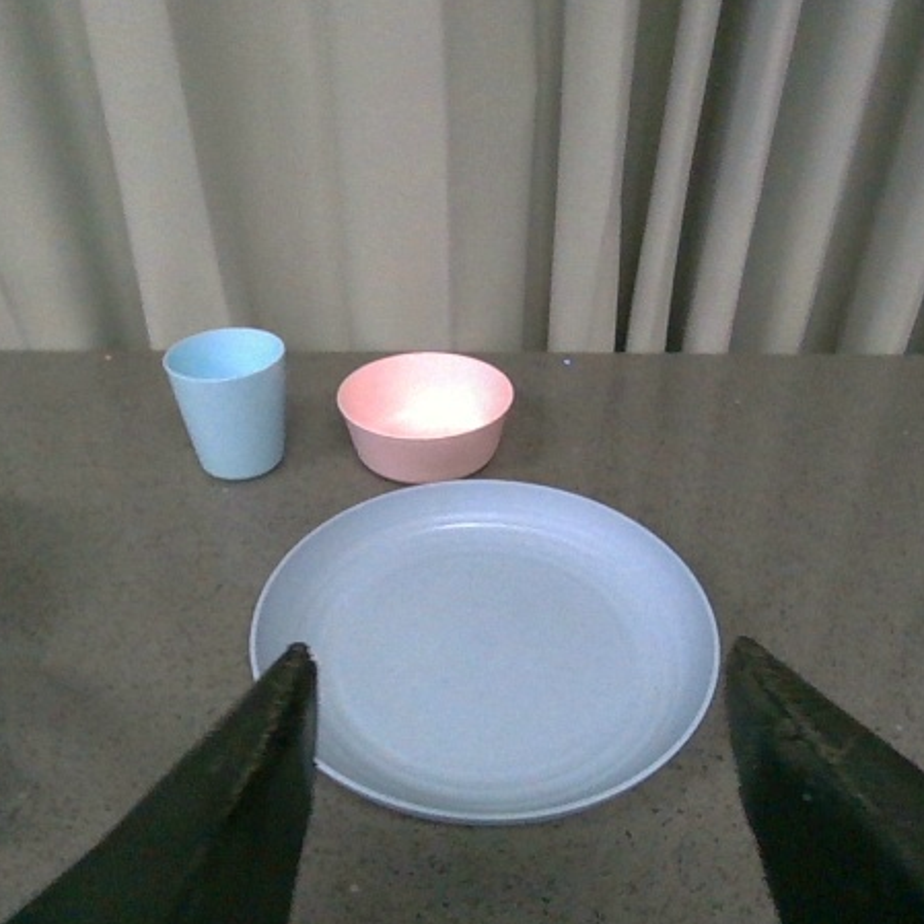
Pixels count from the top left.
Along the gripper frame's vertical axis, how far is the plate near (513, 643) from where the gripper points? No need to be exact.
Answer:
It's 213mm down.
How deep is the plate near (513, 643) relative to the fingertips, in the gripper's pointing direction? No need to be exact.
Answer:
The plate near (513, 643) is 245mm ahead.
